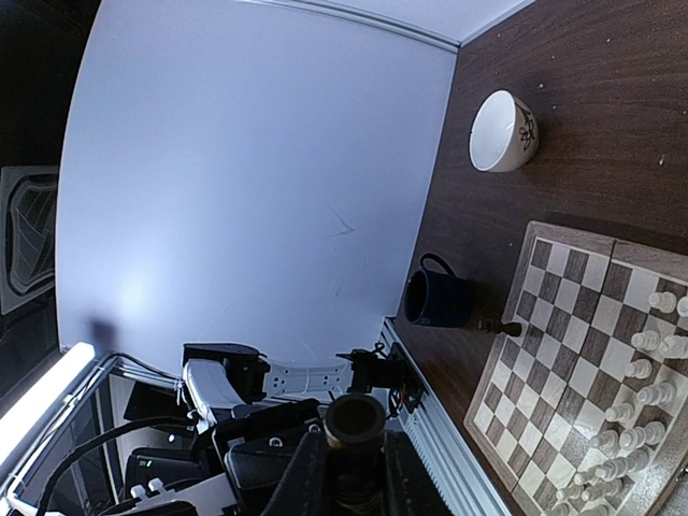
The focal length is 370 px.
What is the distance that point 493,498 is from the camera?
14.48 inches

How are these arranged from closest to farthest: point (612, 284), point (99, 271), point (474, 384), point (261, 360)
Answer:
1. point (612, 284)
2. point (474, 384)
3. point (261, 360)
4. point (99, 271)

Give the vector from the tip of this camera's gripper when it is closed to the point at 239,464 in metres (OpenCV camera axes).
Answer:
(-0.050, 0.037, 0.044)

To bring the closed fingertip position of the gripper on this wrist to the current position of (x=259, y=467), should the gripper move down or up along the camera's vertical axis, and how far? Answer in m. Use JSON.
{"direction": "down", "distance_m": 0.035}

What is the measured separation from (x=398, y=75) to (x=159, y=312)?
84.1cm

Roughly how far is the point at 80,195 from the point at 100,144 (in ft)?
0.47

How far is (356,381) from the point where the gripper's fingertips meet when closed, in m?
0.62

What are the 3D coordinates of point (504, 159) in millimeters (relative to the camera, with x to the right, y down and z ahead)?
(197, -121, 425)

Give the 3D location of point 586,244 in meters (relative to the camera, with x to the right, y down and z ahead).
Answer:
(0.231, -0.010, 0.305)

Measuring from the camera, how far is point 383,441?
0.236 ft

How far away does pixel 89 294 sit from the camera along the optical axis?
31.97 inches

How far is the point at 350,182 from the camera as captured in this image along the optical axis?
84.0 cm

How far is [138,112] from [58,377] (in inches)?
25.57

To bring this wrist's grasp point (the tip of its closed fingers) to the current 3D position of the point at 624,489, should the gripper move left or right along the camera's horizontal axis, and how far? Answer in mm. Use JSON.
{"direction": "right", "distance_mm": 216}

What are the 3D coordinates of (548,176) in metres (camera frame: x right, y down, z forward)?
(0.254, -0.100, 0.411)

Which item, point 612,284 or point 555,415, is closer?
point 612,284

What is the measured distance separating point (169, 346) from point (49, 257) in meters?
1.96

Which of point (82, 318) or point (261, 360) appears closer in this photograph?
point (261, 360)

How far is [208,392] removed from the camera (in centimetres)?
36.0

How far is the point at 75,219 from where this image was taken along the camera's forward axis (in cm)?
76.7

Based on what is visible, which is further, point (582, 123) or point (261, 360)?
point (261, 360)

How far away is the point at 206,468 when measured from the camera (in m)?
0.20

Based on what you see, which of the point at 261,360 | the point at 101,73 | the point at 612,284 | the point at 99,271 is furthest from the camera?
the point at 99,271

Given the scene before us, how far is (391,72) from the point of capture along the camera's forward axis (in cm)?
79.9

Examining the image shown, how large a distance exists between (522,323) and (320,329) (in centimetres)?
61.0

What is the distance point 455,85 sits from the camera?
0.75 metres

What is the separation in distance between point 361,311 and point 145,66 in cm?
82.7
